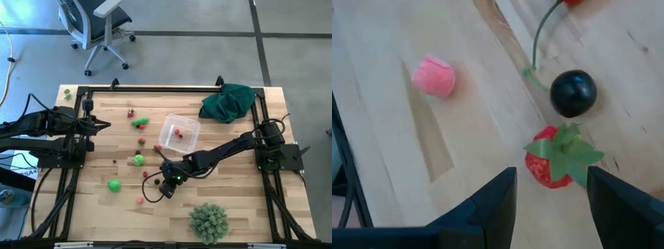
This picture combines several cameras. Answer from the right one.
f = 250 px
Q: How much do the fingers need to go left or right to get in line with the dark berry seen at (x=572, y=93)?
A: Right 10 millimetres
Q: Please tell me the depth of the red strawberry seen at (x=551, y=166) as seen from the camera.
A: 118 millimetres
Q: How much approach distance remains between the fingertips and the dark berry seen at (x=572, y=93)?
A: 24 millimetres
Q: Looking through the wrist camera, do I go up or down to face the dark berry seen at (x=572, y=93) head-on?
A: Up
